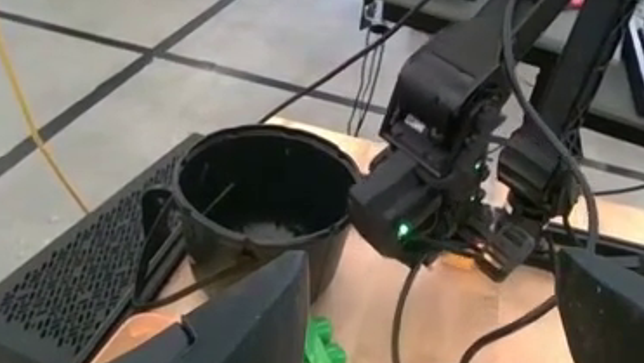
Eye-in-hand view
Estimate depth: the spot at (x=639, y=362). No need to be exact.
7 cm
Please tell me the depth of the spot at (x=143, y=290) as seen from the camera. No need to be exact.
57 cm
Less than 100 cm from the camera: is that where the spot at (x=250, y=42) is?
no
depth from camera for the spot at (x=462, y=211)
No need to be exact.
51 cm
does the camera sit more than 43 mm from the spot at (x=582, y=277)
yes
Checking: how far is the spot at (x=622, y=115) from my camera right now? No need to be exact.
87 cm
